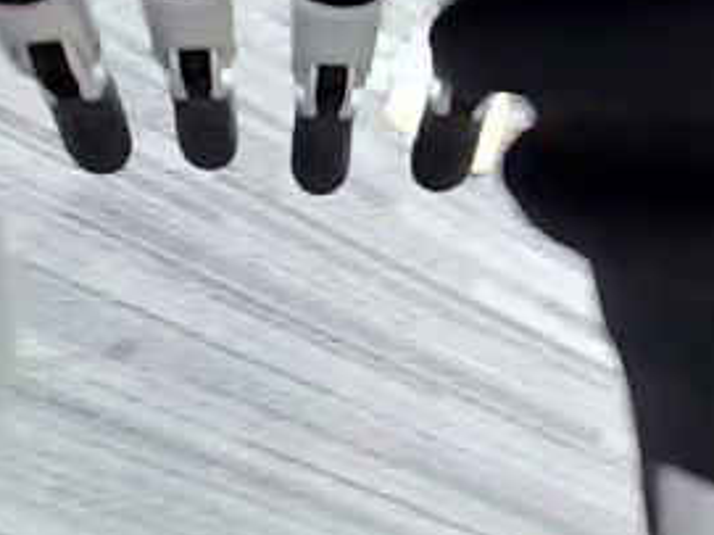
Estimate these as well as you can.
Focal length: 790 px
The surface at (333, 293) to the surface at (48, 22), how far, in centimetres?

56.5

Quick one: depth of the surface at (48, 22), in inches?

4.9

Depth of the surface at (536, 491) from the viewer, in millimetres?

734

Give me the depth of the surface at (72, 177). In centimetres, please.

61.1

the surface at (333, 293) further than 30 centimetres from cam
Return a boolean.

true

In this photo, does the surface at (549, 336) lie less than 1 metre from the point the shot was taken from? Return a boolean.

true

